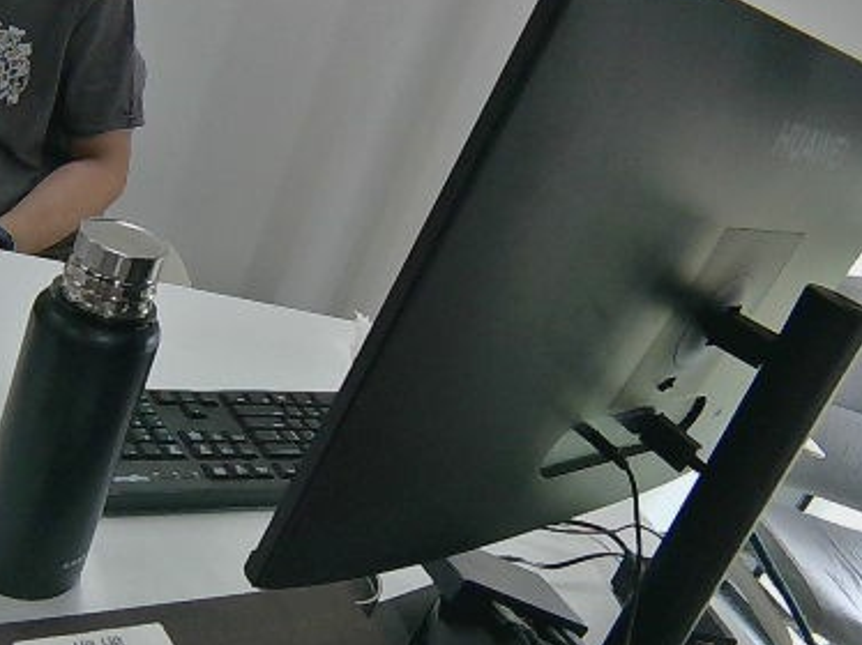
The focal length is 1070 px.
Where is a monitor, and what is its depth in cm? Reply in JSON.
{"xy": [674, 153], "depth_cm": 47.7}
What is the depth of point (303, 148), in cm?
242.7
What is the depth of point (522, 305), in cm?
47.4
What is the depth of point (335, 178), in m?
2.118
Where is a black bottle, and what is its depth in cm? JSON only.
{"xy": [88, 348], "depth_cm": 55.9}
